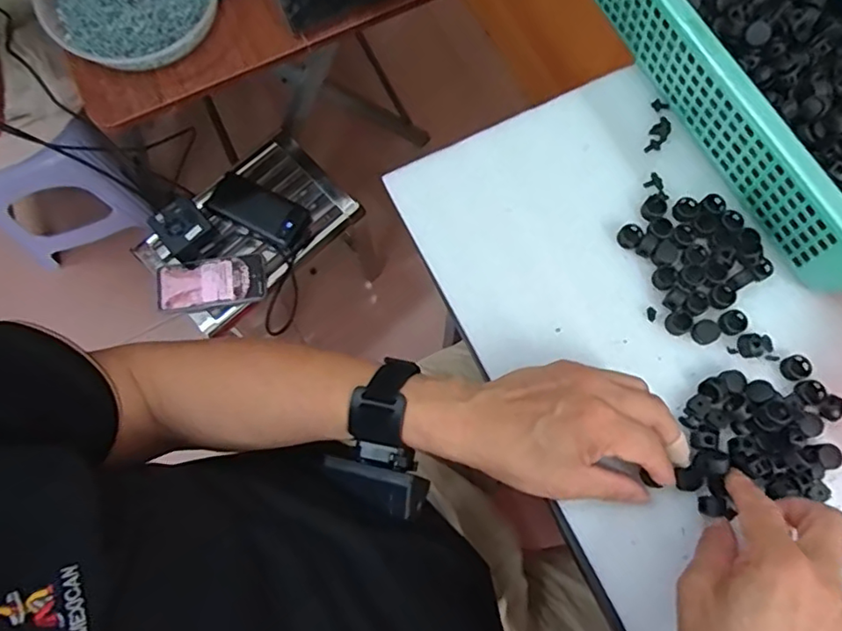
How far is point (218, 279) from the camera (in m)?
0.885
